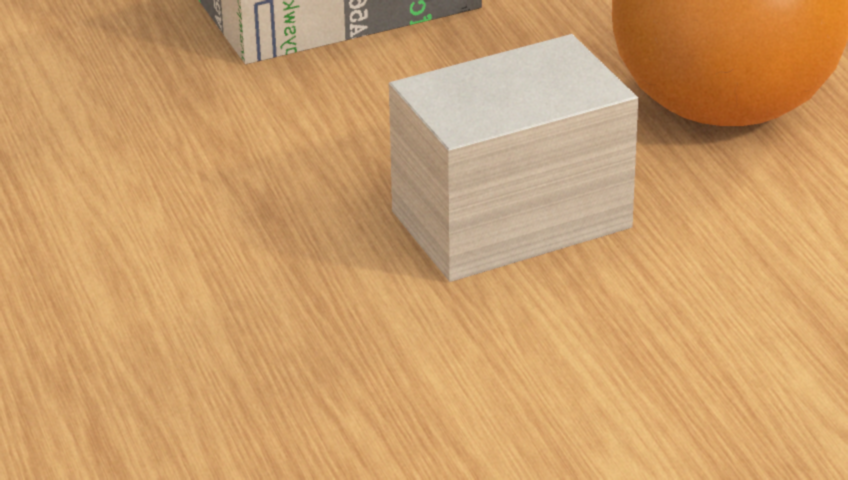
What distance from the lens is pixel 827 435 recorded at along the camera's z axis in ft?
2.32

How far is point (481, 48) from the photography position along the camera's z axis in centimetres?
88.9

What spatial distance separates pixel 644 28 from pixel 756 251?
0.09 meters

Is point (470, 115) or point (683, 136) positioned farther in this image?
point (683, 136)

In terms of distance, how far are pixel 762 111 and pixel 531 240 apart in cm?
10.0

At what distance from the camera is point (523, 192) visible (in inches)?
30.07

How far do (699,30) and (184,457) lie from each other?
231 millimetres

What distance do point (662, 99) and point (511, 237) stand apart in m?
0.09

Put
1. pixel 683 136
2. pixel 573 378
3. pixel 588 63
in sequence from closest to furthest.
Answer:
pixel 573 378, pixel 588 63, pixel 683 136

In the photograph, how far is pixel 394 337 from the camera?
748mm

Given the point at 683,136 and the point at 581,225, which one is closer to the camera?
the point at 581,225

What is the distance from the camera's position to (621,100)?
2.499 feet

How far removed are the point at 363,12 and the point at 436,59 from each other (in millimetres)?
34

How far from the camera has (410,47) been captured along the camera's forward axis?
0.89 m

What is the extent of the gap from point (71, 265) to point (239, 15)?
13.6 centimetres

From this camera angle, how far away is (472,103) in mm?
762

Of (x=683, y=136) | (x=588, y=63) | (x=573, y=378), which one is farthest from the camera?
(x=683, y=136)

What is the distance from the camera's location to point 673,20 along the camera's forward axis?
0.80 m

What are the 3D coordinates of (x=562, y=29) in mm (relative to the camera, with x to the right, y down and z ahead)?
(52, -79, 899)

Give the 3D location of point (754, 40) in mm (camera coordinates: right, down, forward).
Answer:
(110, -67, 794)

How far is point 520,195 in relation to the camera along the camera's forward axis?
30.08 inches

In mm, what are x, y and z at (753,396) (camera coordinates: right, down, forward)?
(100, 47, 722)
